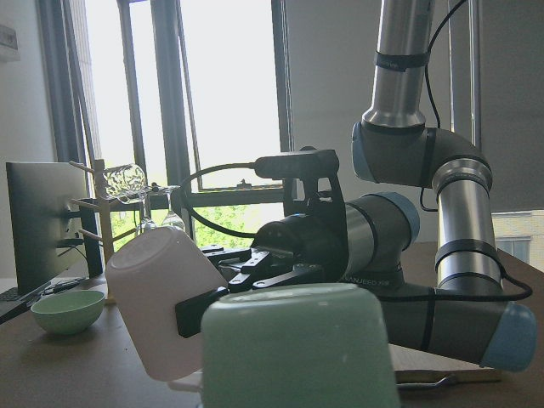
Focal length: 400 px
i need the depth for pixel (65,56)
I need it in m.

3.016 meters

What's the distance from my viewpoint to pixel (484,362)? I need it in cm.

35.6 centimeters

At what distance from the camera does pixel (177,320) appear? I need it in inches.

9.6 inches

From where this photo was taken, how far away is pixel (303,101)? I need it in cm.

244.3 centimeters

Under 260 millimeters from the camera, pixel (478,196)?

no

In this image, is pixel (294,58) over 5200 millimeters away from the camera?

no

